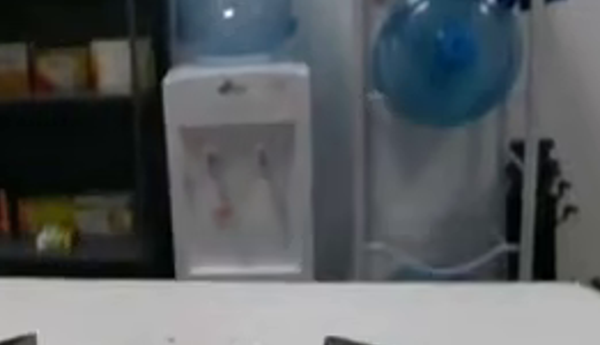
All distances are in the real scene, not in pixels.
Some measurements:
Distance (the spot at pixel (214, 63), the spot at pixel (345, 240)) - 0.61m.
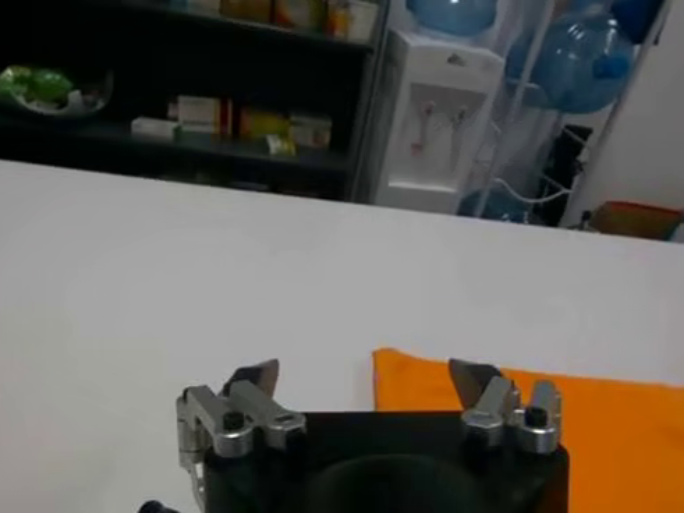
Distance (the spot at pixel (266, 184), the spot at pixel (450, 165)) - 0.67m.
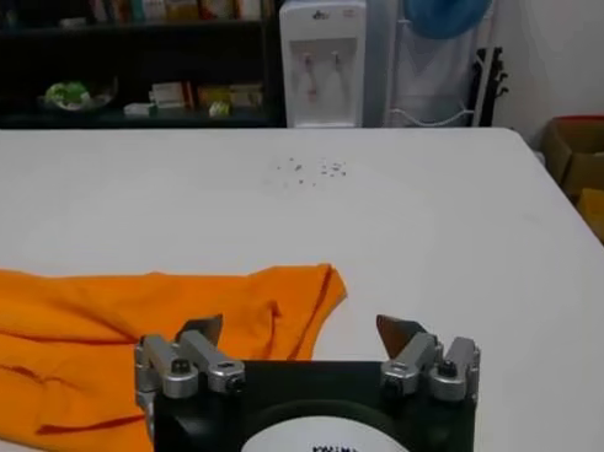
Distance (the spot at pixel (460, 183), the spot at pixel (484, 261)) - 0.16m.
